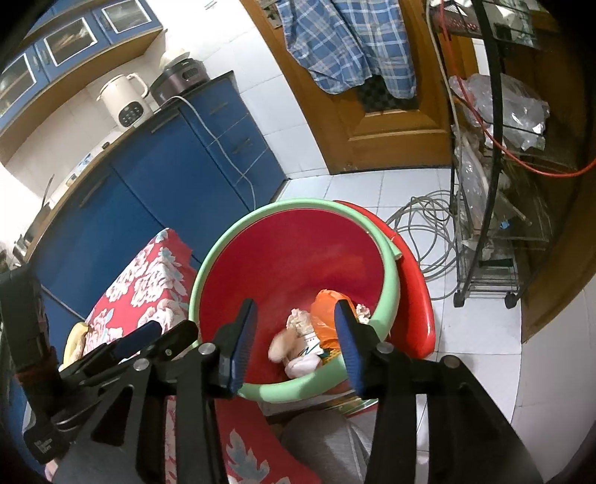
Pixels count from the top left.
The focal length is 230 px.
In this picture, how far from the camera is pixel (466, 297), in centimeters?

56.2 centimeters.

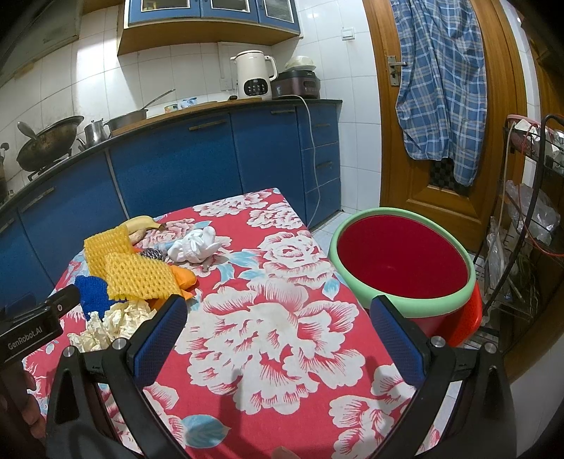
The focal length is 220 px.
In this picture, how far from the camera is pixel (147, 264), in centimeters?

20.7 centimeters.

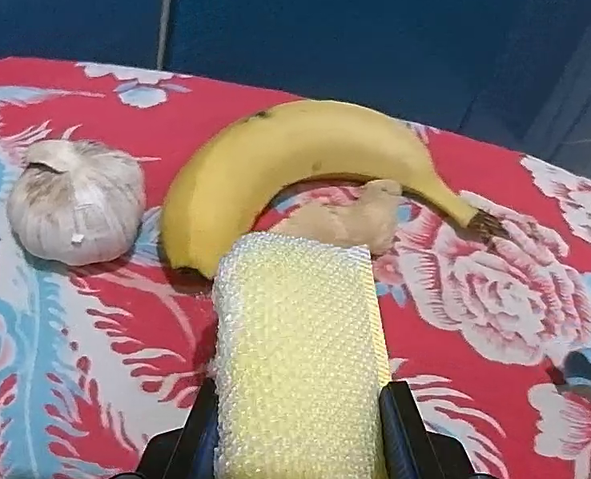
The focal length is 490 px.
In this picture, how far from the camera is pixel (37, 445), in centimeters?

13.0 centimeters.

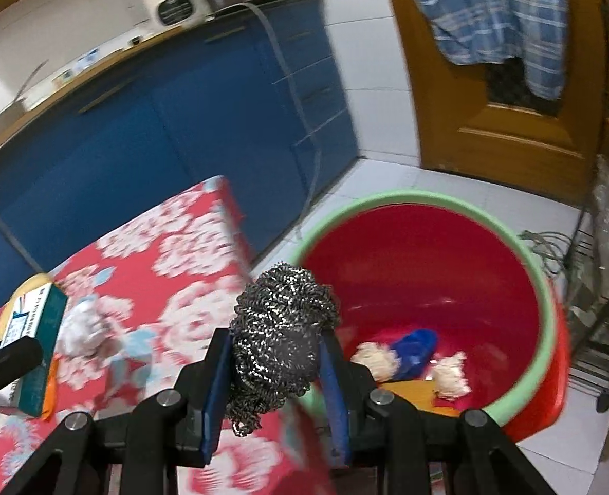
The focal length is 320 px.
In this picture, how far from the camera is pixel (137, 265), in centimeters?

34.2 centimeters.

